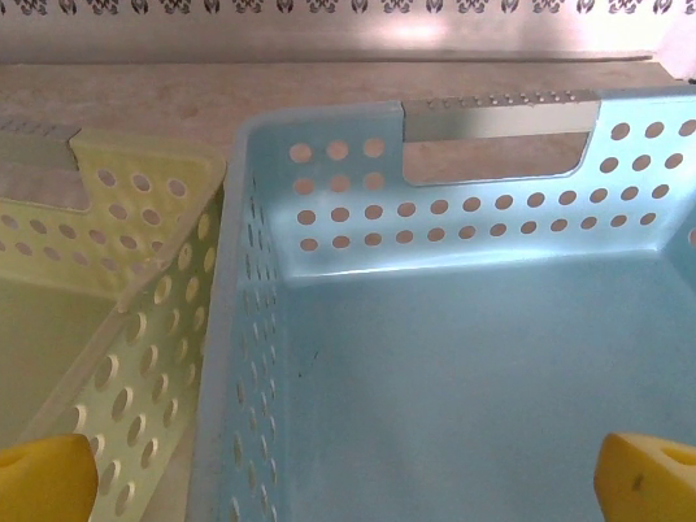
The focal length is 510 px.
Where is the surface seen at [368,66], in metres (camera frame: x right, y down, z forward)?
(0.016, -0.159, 0.419)

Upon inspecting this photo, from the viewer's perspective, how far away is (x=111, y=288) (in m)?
0.237

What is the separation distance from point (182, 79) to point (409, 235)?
26.6cm

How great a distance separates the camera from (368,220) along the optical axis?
0.233 metres

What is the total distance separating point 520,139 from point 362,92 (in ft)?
0.401

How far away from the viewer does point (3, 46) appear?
1.433 feet

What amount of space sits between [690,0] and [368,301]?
15.01 inches

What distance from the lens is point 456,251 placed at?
24.8 cm

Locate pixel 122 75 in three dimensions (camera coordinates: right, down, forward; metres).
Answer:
(-0.182, -0.150, 0.411)

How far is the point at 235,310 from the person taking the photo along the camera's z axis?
0.437 feet

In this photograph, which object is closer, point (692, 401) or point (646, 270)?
point (692, 401)

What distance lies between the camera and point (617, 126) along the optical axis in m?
0.210

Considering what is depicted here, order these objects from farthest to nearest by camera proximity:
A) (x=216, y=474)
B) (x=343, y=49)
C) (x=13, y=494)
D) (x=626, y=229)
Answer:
(x=343, y=49)
(x=626, y=229)
(x=216, y=474)
(x=13, y=494)

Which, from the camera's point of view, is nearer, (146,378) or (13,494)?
(13,494)

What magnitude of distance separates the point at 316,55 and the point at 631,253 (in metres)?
0.305

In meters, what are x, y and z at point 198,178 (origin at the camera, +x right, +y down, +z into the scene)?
(-0.054, -0.029, 0.182)

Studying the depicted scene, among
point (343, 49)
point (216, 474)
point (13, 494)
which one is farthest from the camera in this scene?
point (343, 49)

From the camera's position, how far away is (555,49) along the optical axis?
0.431m

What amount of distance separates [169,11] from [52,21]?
0.100m

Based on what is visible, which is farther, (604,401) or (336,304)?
(336,304)

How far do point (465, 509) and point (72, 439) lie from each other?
13.0 centimetres

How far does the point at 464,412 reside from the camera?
0.634ft

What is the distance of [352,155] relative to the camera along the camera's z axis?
0.210 meters
